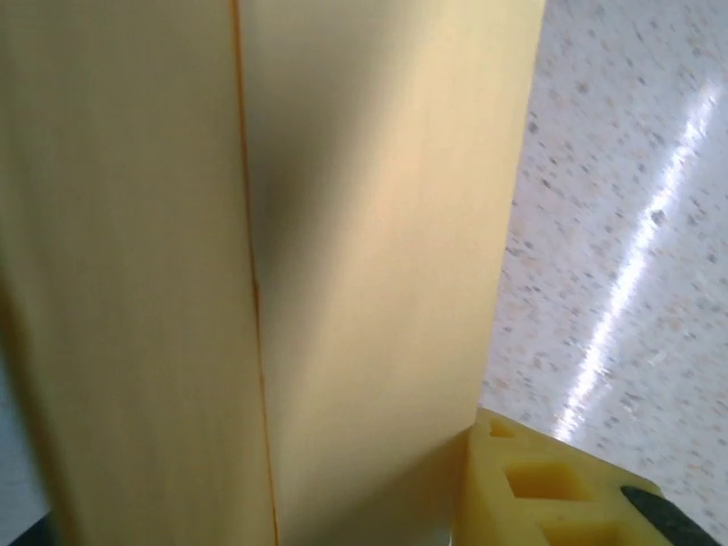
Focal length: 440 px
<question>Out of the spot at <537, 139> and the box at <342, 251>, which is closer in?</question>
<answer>the box at <342, 251></answer>
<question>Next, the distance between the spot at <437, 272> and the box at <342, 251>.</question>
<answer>around 1.4 cm</answer>
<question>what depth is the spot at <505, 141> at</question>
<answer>around 6.0 cm</answer>
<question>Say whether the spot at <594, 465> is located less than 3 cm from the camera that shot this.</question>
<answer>no</answer>
